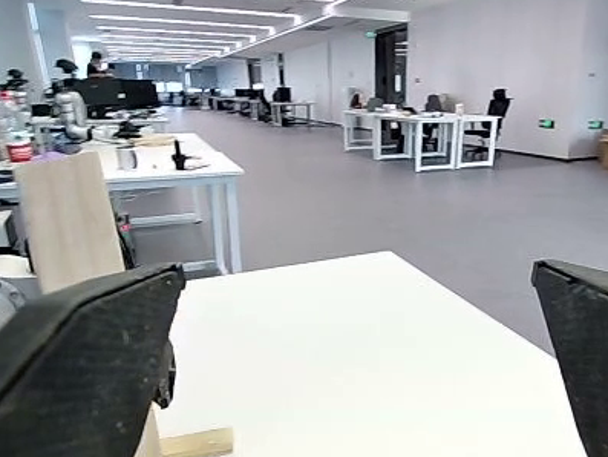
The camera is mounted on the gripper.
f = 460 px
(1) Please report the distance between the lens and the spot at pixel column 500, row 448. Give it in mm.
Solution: 438 mm.
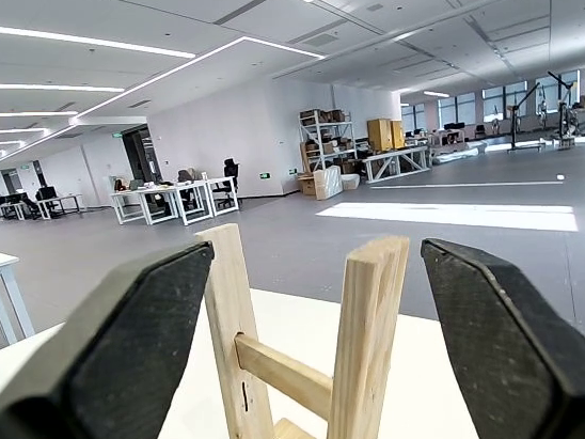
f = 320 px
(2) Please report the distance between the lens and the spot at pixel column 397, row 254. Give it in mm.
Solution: 132 mm.
